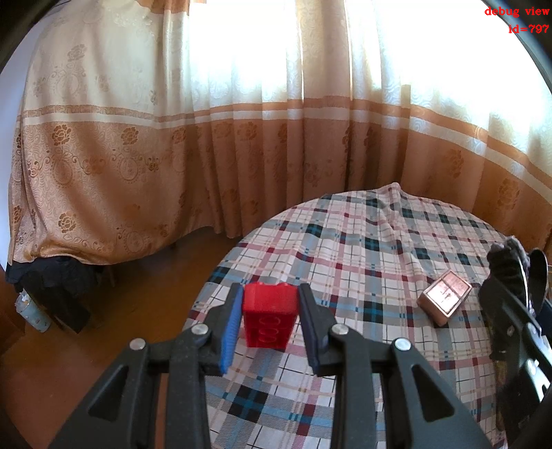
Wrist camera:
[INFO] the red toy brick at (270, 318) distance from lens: 0.112 metres
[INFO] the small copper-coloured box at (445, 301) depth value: 0.148 metres
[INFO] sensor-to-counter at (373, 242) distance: 0.256 metres
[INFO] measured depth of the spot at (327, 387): 0.121 metres
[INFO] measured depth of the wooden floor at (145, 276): 1.005 metres
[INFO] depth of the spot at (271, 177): 0.753 metres
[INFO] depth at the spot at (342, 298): 0.190 metres
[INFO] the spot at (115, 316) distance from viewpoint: 0.788 metres
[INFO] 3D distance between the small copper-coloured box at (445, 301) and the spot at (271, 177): 0.688 metres
